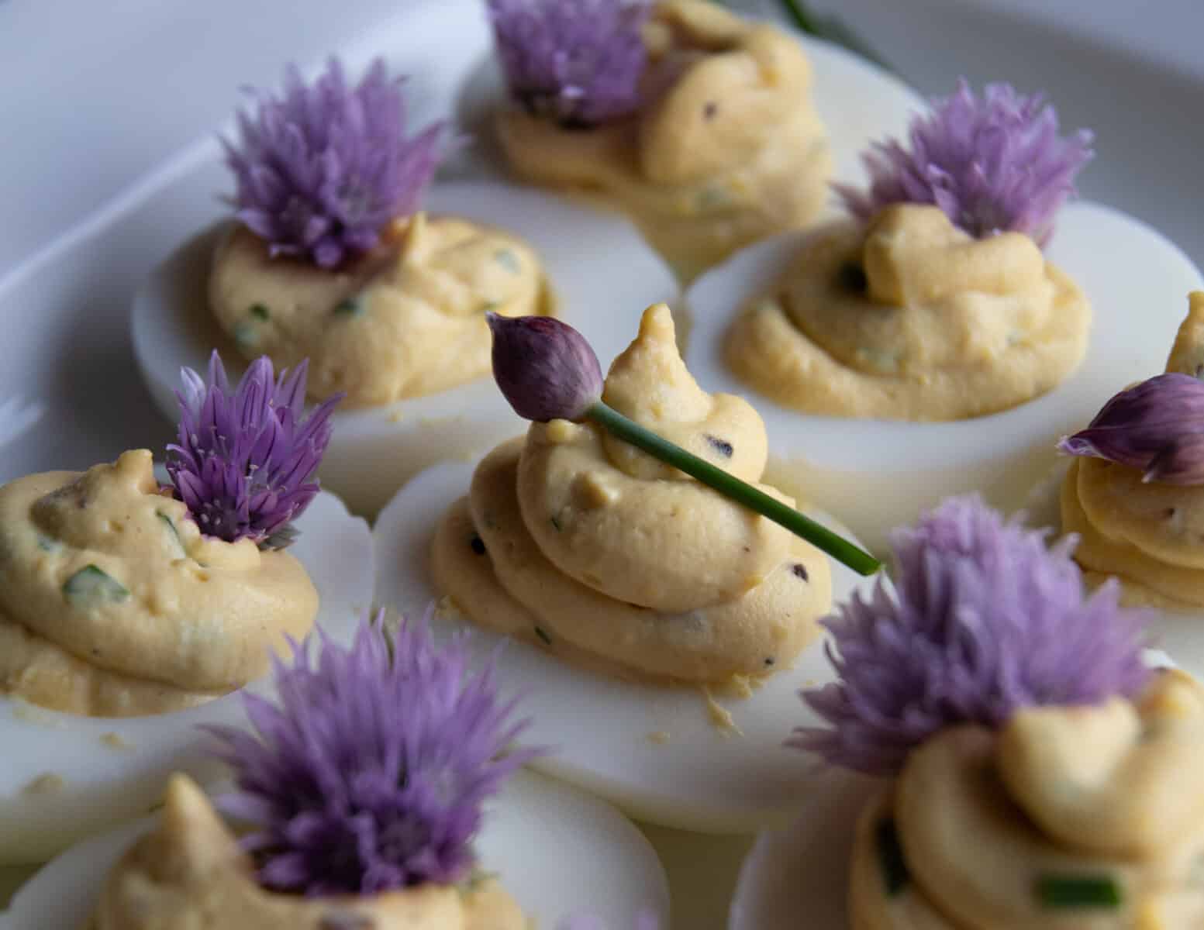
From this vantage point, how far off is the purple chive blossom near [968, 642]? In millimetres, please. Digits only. 160
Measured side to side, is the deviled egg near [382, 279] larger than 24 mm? Yes.
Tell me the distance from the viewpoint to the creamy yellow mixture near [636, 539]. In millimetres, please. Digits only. 175
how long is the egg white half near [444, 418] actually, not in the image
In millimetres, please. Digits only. 58
